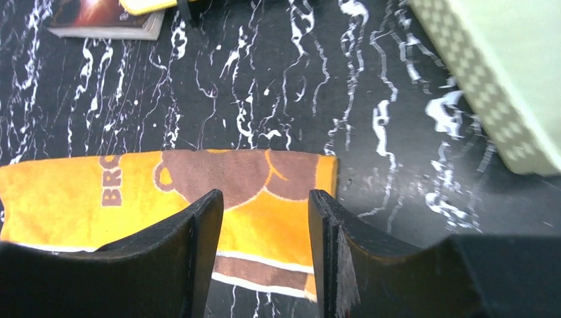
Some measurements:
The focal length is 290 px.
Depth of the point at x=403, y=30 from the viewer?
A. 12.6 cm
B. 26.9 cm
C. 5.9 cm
B. 26.9 cm
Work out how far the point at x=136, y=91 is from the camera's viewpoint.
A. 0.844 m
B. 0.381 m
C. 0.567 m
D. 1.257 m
B. 0.381 m
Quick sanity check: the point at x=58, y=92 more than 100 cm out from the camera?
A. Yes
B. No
B. No
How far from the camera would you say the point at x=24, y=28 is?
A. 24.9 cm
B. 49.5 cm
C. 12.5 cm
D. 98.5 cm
B. 49.5 cm
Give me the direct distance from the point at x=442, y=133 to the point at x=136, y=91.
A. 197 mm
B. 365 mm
B. 365 mm
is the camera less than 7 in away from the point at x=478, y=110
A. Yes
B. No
B. No
